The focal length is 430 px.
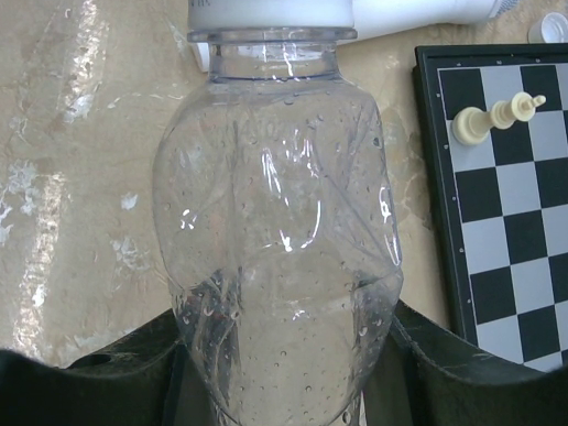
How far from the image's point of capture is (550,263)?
1.016 feet

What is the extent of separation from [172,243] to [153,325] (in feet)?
0.08

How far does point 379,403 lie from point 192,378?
1.79 inches

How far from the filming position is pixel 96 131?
9.94 inches

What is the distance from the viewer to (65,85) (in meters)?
0.25

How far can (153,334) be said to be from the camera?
0.294 feet

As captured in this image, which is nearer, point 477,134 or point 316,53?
point 316,53

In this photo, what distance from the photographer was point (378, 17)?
0.891ft

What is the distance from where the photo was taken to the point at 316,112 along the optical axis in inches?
3.01

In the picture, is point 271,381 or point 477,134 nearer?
point 271,381

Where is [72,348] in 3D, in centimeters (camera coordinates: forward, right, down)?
(24.1, -11.8, 7.6)

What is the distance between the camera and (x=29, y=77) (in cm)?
24.5

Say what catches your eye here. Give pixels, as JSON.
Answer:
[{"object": "clear bottle", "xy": [281, 233]}]

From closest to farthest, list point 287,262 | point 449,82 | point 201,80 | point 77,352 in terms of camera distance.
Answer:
point 287,262 → point 77,352 → point 201,80 → point 449,82

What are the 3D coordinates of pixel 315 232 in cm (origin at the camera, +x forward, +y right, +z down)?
(7.5, 0.5, 0.3)

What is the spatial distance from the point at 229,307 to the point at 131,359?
1.9 cm

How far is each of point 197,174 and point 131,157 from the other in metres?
0.20

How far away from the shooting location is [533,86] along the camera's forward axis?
1.034ft
